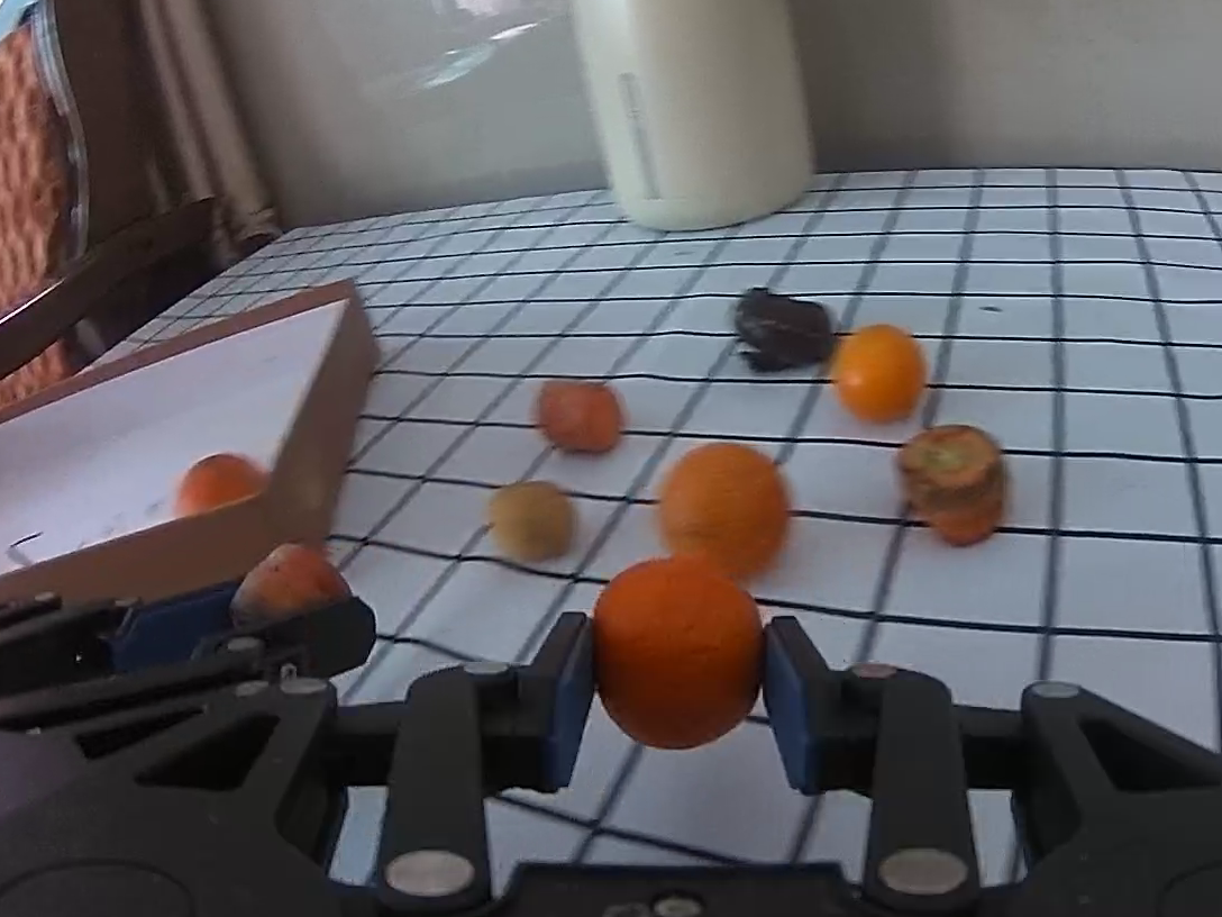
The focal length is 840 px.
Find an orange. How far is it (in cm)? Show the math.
Location: (677, 634)
Endpoints: (675, 556), (681, 747)
Apparent span = √((681 − 675)² + (747 − 556)²) = 191 px
True span ≈ 3.1 cm
Distance = focal length × true span ÷ apparent span = 840 × 3.1 ÷ 191 = 13.6 cm
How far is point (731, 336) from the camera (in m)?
0.378
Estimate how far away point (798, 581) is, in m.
0.239
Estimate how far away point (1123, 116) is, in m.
0.480
